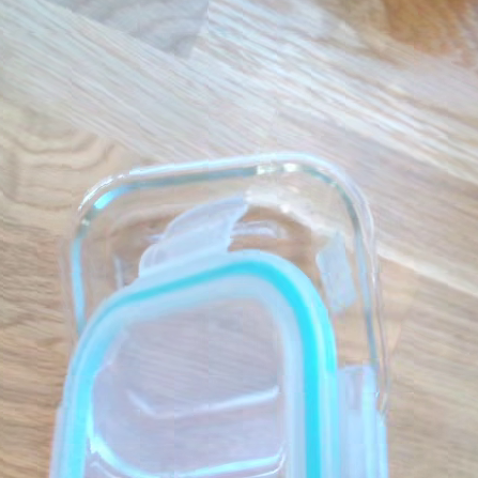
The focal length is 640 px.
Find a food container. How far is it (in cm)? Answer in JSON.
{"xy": [228, 359], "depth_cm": 30.9}
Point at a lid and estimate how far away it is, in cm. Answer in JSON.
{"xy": [193, 382], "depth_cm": 30.9}
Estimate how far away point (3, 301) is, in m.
0.303
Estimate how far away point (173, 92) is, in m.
0.314
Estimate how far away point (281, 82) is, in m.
0.319
